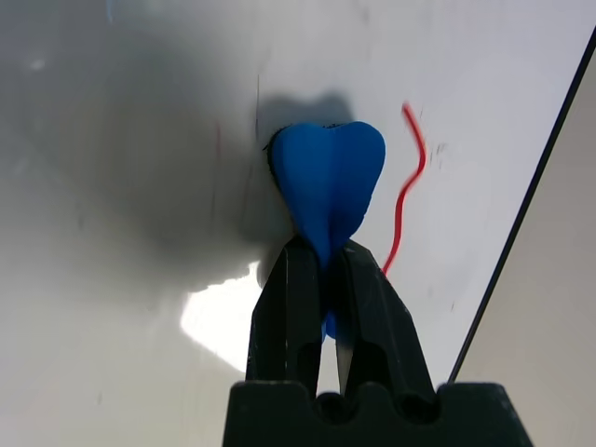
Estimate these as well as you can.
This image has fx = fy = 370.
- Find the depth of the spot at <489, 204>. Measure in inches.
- 6.6 inches
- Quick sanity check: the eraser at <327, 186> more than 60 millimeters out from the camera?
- yep
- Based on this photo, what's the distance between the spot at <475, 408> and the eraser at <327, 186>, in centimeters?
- 6.8 centimeters
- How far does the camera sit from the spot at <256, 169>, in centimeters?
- 12.2 centimeters
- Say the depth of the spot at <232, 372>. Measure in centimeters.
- 14.4 centimeters
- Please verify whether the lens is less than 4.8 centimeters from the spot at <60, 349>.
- nope
